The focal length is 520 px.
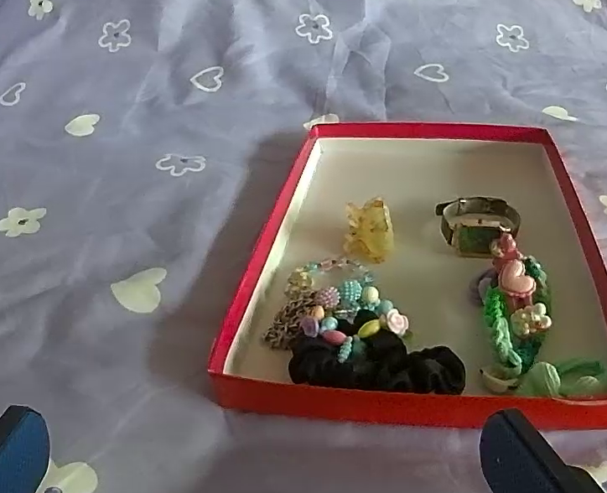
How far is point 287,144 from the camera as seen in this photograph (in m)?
0.464

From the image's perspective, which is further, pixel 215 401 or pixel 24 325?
pixel 24 325

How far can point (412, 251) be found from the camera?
1.126 ft

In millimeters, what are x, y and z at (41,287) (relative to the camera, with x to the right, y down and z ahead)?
(-175, 26, 315)

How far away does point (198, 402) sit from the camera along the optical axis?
0.247m

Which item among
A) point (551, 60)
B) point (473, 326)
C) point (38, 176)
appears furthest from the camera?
point (551, 60)

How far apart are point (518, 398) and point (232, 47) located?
479mm

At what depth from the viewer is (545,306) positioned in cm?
27.0

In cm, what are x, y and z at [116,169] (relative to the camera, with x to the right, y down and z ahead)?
(-16.2, -6.8, 42.7)

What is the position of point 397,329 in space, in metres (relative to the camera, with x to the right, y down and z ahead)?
(0.048, 0.042, 0.259)

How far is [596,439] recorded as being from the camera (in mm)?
210

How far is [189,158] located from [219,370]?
9.52 inches

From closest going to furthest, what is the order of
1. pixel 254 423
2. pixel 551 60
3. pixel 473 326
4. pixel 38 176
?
pixel 254 423 < pixel 473 326 < pixel 38 176 < pixel 551 60

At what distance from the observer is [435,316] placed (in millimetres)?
292

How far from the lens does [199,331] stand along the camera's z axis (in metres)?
0.286

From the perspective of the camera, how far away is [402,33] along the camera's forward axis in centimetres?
56.9

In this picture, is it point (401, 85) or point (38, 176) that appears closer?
point (38, 176)

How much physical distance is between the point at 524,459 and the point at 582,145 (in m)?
0.431

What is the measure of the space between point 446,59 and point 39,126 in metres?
0.451

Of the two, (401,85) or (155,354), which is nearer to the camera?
(155,354)

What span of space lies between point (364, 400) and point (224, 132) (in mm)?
324

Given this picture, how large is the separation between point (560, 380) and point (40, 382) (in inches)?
10.52

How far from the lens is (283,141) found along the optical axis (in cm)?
46.7
